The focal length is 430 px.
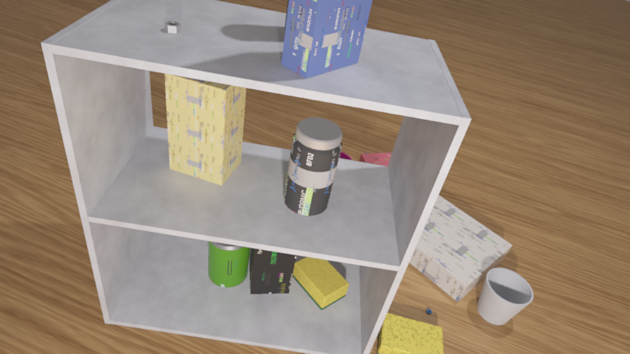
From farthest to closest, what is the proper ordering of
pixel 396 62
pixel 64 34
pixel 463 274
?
pixel 463 274 > pixel 396 62 > pixel 64 34

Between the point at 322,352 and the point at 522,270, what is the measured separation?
52.6cm

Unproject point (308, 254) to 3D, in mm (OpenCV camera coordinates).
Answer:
(-9, 106, 586)

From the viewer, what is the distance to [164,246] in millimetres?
850

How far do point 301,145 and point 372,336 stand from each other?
0.34 meters

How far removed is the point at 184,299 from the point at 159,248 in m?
0.13

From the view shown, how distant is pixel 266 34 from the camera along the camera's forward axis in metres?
0.55

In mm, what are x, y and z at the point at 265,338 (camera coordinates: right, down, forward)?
(-84, 273, 730)

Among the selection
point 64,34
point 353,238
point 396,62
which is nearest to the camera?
point 64,34

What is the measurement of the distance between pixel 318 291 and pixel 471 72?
59.11 inches

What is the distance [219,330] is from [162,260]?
0.19 metres

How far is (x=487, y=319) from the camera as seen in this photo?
0.84 m

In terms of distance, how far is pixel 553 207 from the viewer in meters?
1.19

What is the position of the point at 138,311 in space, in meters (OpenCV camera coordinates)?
(-0.300, 0.229, 0.731)

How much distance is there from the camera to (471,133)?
1.47m

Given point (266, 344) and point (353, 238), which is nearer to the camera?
point (353, 238)

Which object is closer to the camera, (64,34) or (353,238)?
(64,34)

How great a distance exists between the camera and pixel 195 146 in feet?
2.08

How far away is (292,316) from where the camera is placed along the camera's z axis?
0.77m

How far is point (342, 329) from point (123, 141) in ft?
1.58

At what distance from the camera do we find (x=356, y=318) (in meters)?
0.79

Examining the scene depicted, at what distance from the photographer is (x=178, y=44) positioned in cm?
47.9
